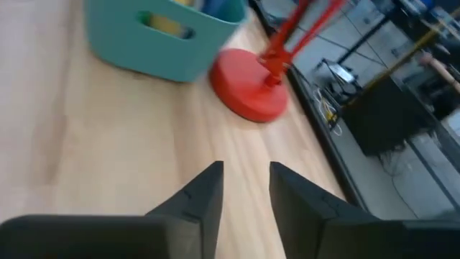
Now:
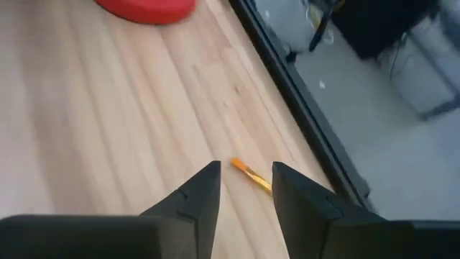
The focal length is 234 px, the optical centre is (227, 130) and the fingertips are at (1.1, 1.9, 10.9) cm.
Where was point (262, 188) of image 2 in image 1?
out of view
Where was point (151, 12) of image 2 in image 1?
[255, 112]
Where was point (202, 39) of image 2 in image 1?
[286, 138]
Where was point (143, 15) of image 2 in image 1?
[250, 114]
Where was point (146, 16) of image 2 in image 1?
[252, 114]
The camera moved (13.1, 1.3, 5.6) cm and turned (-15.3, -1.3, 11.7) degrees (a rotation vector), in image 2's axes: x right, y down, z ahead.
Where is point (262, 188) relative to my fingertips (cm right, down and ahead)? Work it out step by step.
Match in image 1: out of view, so can't triangulate
Depth by eye ≈ 25.4 cm
Right of the camera = (x − centre x) × depth ÷ focal length = (262 − 227) × 25.4 ÷ 234 = 3.8 cm
Down from the camera = (y − centre y) × depth ÷ focal length = (188 − 130) × 25.4 ÷ 234 = 6.3 cm
Offset = (right, down, depth) − fingertips = (3.8, 6.3, 25.4) − (1.1, 1.9, 10.9) = (2.7, 4.4, 14.5) cm
Between the fingers? no
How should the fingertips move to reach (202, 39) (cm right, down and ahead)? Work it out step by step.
Match in image 1: (286, 138)
Lens distortion: small
Without the rotation = (286, 138) rotated by (15.3, 1.3, -11.7) degrees = (288, 61)
Shift in x = 288 − 202 = 86 px
Pixels from centre = 288 − 227 = 61 px
Depth = (focal length × move right − pixels from centre × move ahead) ÷ shift = (234 × 13.1 − 61 × 5.6) ÷ 86 = (3065.4 − 341.6) ÷ 86 = 2723.8 ÷ 86 = 31.7 cm
Right of the camera = (x − centre x) × depth ÷ focal length = (202 − 227) × 31.7 ÷ 234 = -3.4 cm
Down from the camera = (y − centre y) × depth ÷ focal length = (39 − 130) × 31.7 ÷ 234 = -12.3 cm
Offset = (right, down, depth) − fingertips = (-3.4, -12.3, 31.7) − (1.1, 1.9, 10.9) = (-4.5, -14.2, 20.8) cm
Between the fingers? no
